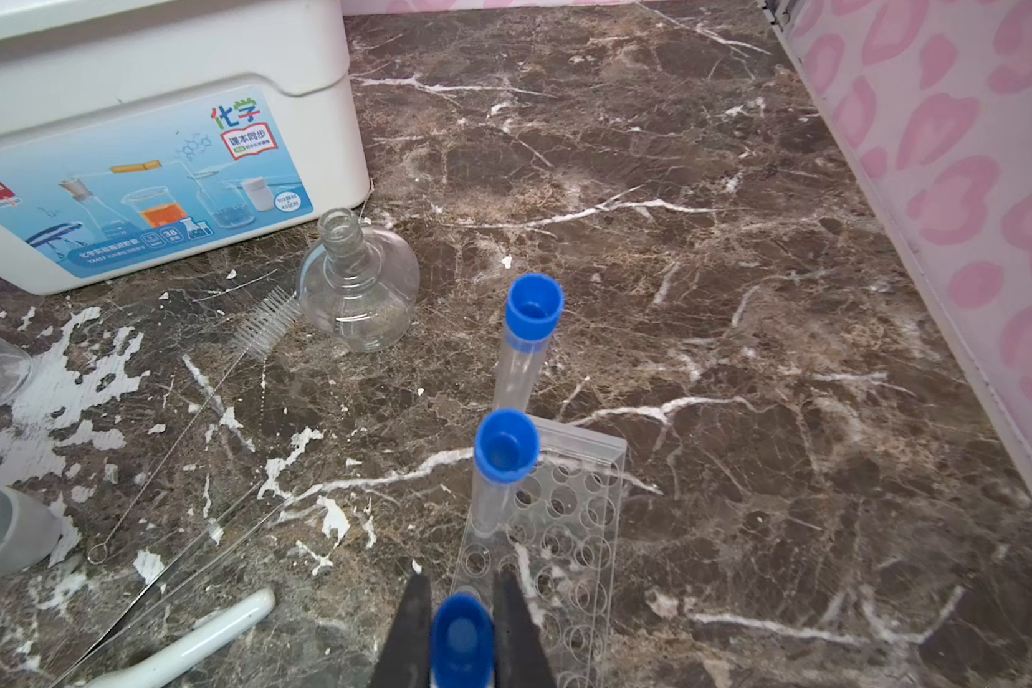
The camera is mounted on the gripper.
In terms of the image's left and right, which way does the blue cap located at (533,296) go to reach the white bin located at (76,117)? left
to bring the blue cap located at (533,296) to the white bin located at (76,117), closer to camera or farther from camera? farther
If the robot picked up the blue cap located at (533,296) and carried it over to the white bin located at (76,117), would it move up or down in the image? up
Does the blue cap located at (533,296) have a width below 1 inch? yes
